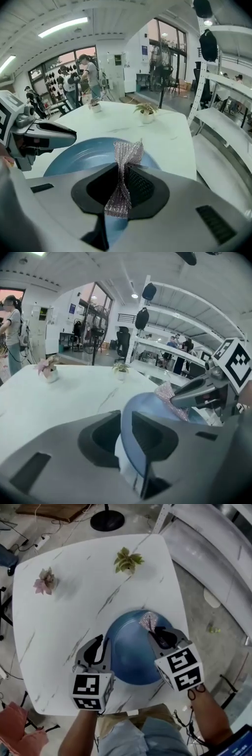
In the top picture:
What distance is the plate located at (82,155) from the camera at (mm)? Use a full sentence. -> The plate located at (82,155) has a depth from the camera of 174 mm.
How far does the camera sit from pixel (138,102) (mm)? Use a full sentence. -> The distance from the camera to pixel (138,102) is 2212 mm.
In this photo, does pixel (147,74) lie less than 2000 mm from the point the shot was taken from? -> No.
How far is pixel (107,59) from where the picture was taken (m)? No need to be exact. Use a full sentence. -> Pixel (107,59) is at a depth of 2.07 m.
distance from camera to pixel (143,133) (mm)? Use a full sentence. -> Pixel (143,133) lies at roughly 251 mm from the camera.
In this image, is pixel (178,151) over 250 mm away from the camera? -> No.
